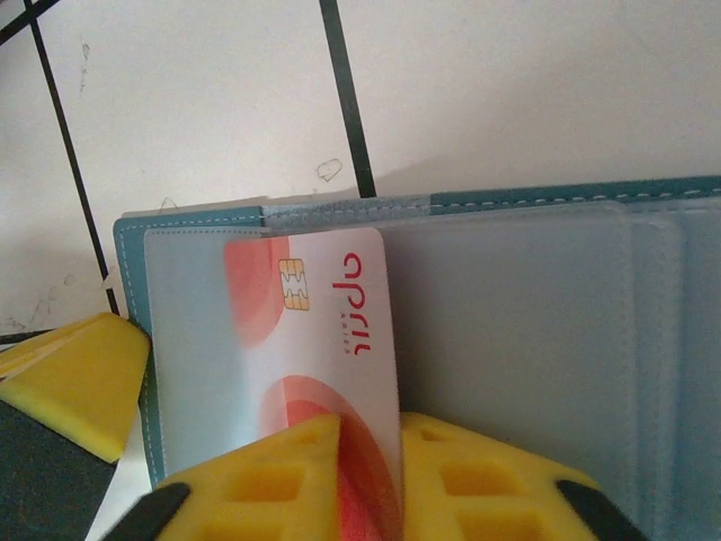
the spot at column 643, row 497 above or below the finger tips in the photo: below
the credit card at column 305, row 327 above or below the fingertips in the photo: above
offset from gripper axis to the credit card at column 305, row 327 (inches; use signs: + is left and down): [+0.5, -0.8]
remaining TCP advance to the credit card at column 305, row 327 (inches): 0.4
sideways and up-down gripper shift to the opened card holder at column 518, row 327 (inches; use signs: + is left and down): [-1.0, -1.2]
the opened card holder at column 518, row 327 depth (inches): 3.0
